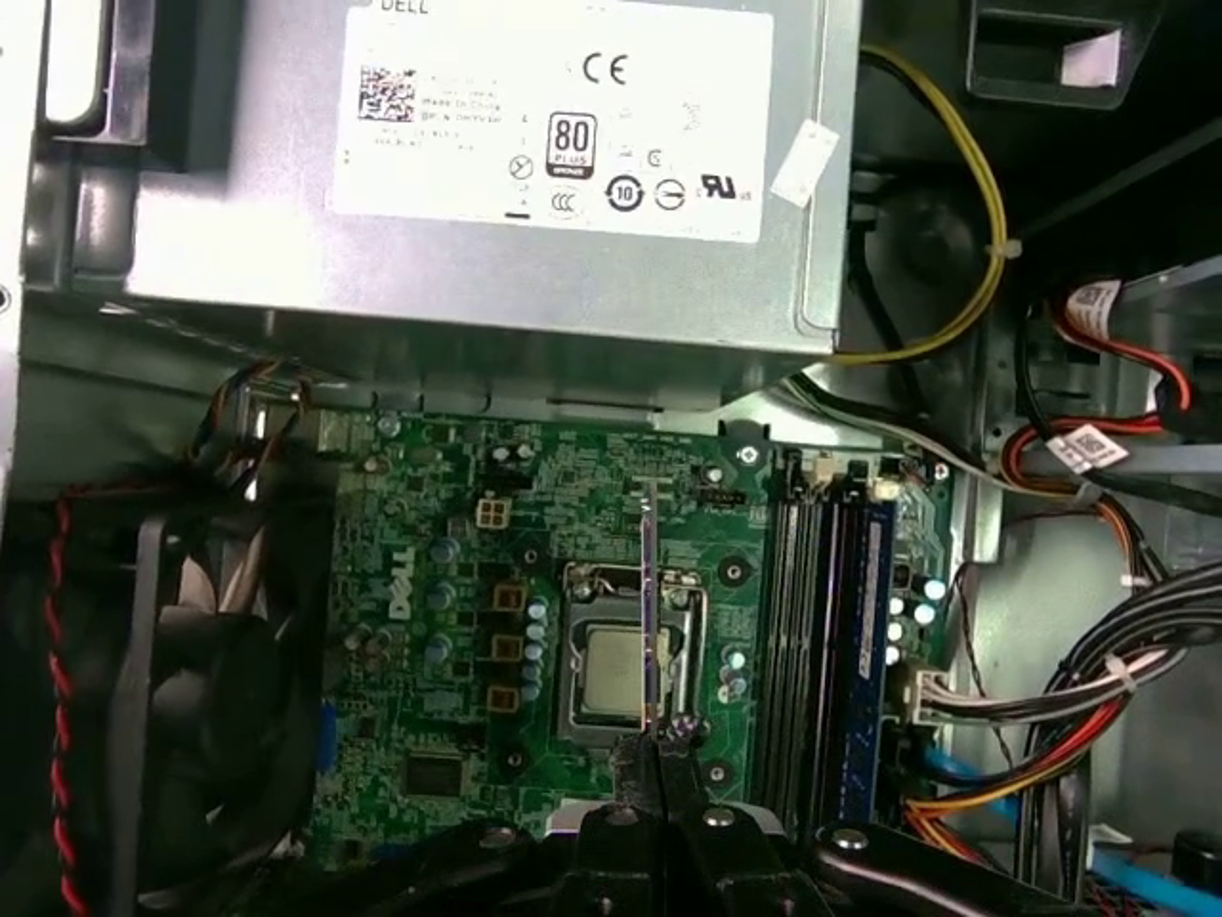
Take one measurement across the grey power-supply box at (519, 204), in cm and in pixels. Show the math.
Actual size: about 13.8 cm
Edge pixels: (83, 204), (846, 204)
Size in pixels = 846 - 83 = 763 px
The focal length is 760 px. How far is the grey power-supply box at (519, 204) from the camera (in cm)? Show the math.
Distance from the camera = focal length * actual size / size in pixels = 760 * 13.8 / 763 = 13.7 cm
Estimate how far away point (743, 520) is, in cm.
28.1
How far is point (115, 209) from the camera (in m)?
0.13
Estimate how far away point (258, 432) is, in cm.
24.3
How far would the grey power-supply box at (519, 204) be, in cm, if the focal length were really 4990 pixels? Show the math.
Distance from the camera = focal length * actual size / size in pixels = 4990 * 13.8 / 763 = 90.3 cm
